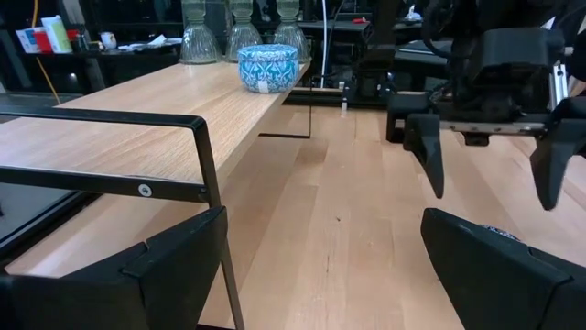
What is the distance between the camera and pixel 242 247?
0.321 metres

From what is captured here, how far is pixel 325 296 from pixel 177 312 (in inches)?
8.58

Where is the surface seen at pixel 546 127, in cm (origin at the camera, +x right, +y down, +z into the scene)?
(23.8, -3.8, 27.9)

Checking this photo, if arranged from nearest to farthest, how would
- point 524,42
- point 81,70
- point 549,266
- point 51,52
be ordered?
1. point 549,266
2. point 524,42
3. point 51,52
4. point 81,70

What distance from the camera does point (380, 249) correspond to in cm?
31.8

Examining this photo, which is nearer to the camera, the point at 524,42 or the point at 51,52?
the point at 524,42

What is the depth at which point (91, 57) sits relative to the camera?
7.019ft

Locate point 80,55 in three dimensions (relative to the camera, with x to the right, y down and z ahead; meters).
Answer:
(-1.553, -0.812, 2.112)

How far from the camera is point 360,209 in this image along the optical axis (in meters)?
0.379

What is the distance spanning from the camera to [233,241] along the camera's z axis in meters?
0.330

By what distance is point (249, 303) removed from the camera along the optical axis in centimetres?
26.2

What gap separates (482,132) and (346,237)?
178mm

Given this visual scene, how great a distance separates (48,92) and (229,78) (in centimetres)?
270.4

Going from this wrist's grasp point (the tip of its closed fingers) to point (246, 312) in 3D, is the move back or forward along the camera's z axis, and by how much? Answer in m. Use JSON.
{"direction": "forward", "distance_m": 0.145}

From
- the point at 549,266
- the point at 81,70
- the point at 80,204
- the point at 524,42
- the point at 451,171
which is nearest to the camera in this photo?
the point at 549,266

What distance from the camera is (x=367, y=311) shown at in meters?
0.255

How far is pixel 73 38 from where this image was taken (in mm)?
2182

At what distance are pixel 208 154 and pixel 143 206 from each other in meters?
0.311

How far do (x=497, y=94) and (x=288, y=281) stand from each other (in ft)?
0.867

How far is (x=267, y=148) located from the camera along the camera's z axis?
538 millimetres

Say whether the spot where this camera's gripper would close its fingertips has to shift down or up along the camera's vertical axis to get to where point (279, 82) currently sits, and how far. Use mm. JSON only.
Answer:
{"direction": "up", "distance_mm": 112}

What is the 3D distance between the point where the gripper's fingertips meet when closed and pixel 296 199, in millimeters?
290

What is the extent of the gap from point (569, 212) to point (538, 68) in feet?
0.795

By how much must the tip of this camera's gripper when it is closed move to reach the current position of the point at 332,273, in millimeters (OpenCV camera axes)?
(26, 84, 180)

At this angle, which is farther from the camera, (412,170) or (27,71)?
(27,71)

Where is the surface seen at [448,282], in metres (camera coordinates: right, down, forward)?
(0.047, 0.035, 0.091)

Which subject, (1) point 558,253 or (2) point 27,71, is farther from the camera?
(2) point 27,71
